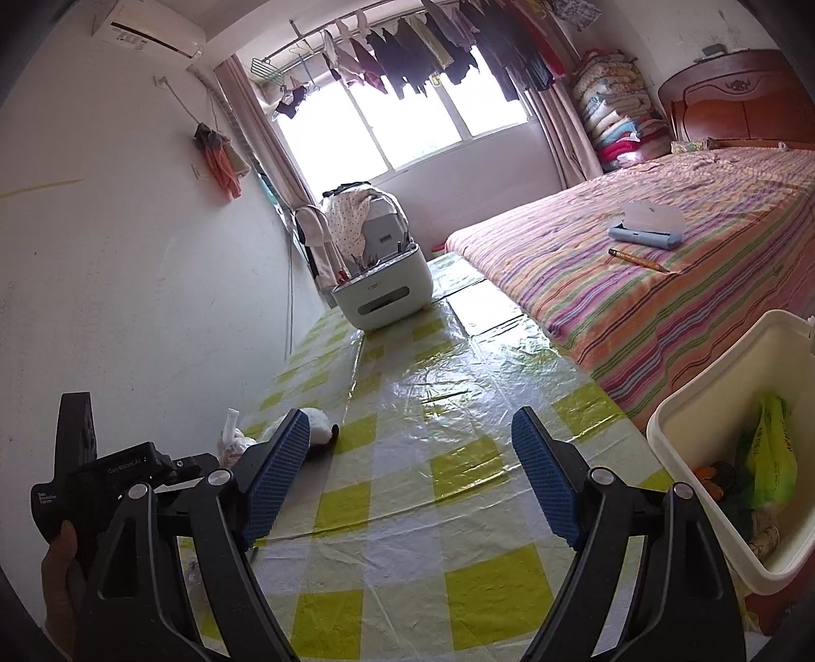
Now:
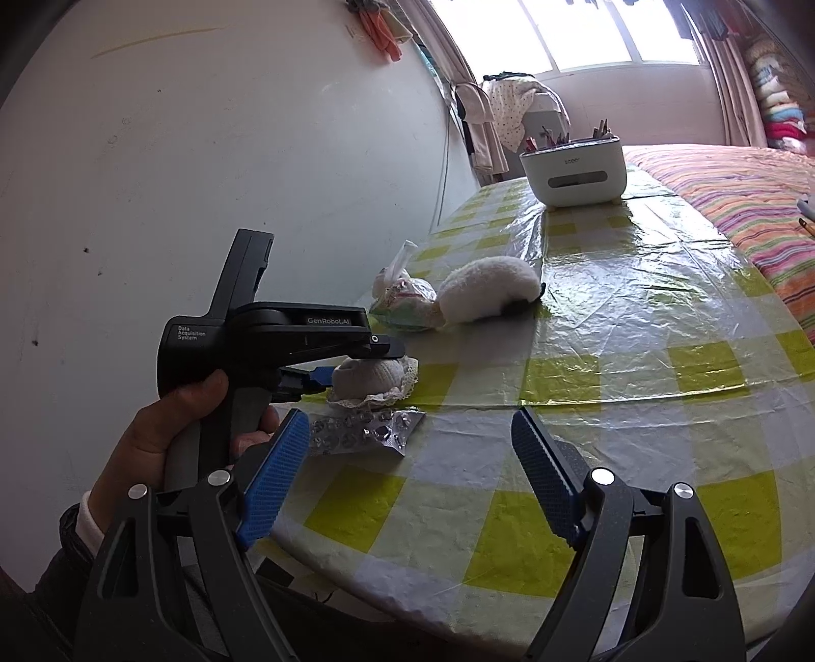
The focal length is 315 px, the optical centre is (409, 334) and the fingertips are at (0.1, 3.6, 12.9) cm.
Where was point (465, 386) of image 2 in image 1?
[282, 522]
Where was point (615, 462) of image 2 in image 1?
[375, 564]
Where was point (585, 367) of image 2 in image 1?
[360, 493]
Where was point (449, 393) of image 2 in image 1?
[272, 530]
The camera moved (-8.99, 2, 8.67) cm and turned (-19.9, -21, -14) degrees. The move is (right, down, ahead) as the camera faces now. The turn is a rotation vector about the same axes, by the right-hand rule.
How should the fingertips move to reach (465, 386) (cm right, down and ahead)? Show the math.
Same point in image 1: (282, 522)
Lens distortion: too large to triangulate
Estimated depth ≈ 23.4 cm
Right of the camera = (x − centre x) × depth ÷ focal length = (465 − 409) × 23.4 ÷ 315 = 4.2 cm
Down from the camera = (y − centre y) × depth ÷ focal length = (386 − 334) × 23.4 ÷ 315 = 3.9 cm
Offset = (right, down, depth) − fingertips = (4.2, 3.9, 23.4) − (0.1, 3.6, 12.9) = (4.1, 0.3, 10.5) cm
Between the fingers? no
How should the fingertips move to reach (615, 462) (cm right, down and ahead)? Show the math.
Same point in image 1: (375, 564)
Lens distortion: too large to triangulate
Estimated depth ≈ 13.0 cm
Right of the camera ≈ 10.9 cm
Down from the camera ≈ 6.8 cm
Offset = (right, down, depth) − fingertips = (10.9, 6.8, 13.0) − (0.1, 3.6, 12.9) = (10.8, 3.2, 0.1) cm
Between the fingers? no
